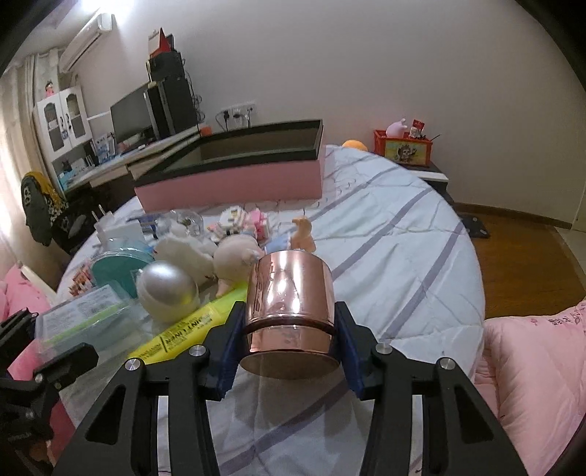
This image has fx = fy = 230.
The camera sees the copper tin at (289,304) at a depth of 8 cm.
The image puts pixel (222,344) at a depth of 8 cm.
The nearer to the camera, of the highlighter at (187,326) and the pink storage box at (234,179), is the highlighter.
